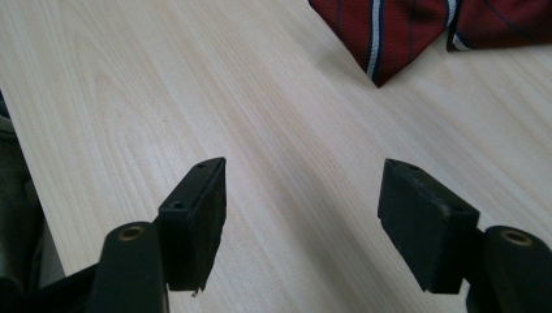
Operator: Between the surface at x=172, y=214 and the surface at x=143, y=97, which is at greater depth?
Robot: The surface at x=143, y=97
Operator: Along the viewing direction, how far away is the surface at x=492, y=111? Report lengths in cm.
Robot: About 14.4 cm
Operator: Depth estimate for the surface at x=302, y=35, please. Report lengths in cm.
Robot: About 17.3 cm
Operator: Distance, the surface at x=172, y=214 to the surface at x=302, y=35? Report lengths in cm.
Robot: About 14.4 cm
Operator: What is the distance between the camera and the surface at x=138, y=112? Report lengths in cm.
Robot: About 18.1 cm
